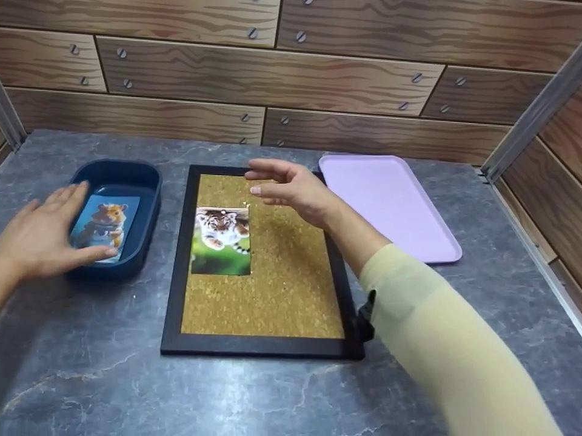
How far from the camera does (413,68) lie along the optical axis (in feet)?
2.35

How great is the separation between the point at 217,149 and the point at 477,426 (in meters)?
0.67

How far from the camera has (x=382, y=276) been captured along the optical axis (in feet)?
1.36

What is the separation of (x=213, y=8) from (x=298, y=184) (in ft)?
1.23

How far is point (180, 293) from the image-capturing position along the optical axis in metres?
0.51

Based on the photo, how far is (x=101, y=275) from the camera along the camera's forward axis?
0.51 metres

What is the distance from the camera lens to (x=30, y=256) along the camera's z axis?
367 mm

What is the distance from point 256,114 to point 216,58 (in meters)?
0.15

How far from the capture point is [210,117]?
2.462 ft

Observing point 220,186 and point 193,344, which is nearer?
point 193,344

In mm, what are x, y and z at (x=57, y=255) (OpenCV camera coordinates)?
(-301, 49, 388)

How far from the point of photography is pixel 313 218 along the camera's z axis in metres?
0.50

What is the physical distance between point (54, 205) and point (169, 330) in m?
0.25

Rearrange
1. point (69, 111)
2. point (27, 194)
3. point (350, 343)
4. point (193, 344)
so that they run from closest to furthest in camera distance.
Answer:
point (193, 344) < point (350, 343) < point (27, 194) < point (69, 111)

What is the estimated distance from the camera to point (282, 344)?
505 mm

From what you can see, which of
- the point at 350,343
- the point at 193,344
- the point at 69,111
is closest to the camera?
the point at 193,344

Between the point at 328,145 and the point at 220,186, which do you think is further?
the point at 328,145

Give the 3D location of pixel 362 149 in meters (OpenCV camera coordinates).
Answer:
(0.178, -0.173, 0.863)

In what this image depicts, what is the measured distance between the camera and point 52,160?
661mm

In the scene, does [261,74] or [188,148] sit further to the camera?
[188,148]

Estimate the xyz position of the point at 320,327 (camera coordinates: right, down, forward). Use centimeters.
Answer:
(4.4, 17.0, 52.9)

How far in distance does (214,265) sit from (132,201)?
224 millimetres

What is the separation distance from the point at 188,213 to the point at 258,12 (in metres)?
0.39
